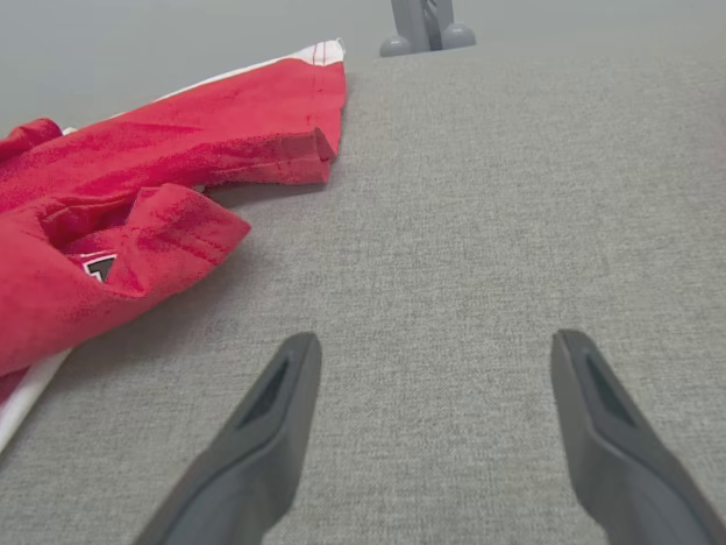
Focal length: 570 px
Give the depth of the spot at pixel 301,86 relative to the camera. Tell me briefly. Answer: I'd say 30.2 cm.
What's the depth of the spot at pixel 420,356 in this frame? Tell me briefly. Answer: I'd estimate 17.5 cm.
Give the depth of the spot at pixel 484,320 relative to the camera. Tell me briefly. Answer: Looks like 18.0 cm.
